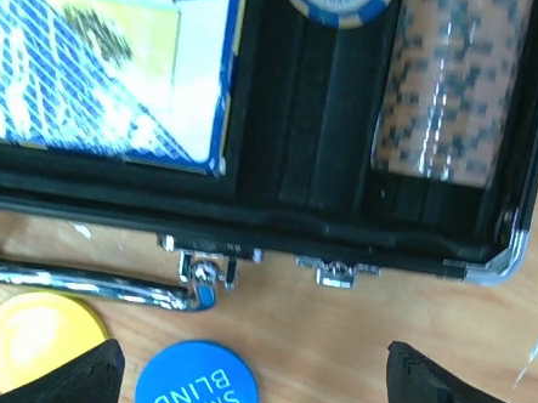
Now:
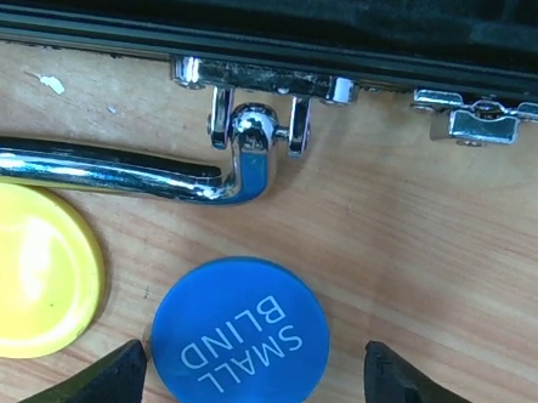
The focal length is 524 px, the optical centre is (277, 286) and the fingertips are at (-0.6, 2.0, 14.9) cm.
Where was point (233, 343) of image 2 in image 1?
[192, 399]
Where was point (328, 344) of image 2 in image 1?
out of view
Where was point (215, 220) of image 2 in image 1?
[184, 320]
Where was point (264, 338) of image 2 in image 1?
[213, 397]
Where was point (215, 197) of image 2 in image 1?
[183, 307]
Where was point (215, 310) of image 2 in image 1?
[181, 375]
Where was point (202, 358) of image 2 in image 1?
out of view
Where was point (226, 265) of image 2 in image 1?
[191, 345]
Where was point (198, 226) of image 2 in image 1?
[173, 323]
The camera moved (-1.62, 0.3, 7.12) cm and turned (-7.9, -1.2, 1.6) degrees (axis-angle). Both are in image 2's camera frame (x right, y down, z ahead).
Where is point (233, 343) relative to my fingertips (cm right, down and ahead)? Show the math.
Match in image 1: (192, 399)
Lens distortion: small
Without the rotation = (192, 399) rotated by (7.9, 1.2, -1.6) degrees = (207, 327)
Disparity in x = 207 - 233 = -26 px
Pixels from centre = 207 - 277 = -70 px
Depth = (focal length * move right - pixels from centre * move ahead) / disparity = (524 * (-1.62) - (-70) * 7.12) / (-26) = (-848.88 - (-498.4)) / (-26) = -350.48 / (-26) = 13.5 cm
Right of the camera = (x - centre x) * depth / focal length = (233 - 277) * 13.5 / 524 = -1.1 cm
Down from the camera = (y - centre y) * depth / focal length = (343 - 286) * 13.5 / 524 = 1.5 cm
Offset = (right, down, depth) - fingertips = (-1.1, 1.5, 13.5) - (-0.6, 2.0, 14.9) = (-0.5, -0.5, -1.4) cm
Would the fingertips close on that exact spot? maybe
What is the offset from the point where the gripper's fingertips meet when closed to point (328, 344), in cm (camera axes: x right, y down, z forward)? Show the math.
Match in image 1: out of view, so can't triangulate
Depth: about 14.5 cm
Right of the camera = (x - centre x) * depth / focal length = (328 - 277) * 14.5 / 524 = 1.4 cm
Down from the camera = (y - centre y) * depth / focal length = (344 - 286) * 14.5 / 524 = 1.6 cm
Offset = (right, down, depth) - fingertips = (1.4, 1.6, 14.5) - (-0.6, 2.0, 14.9) = (2.0, -0.4, -0.4) cm
Would the fingertips close on that exact spot? maybe
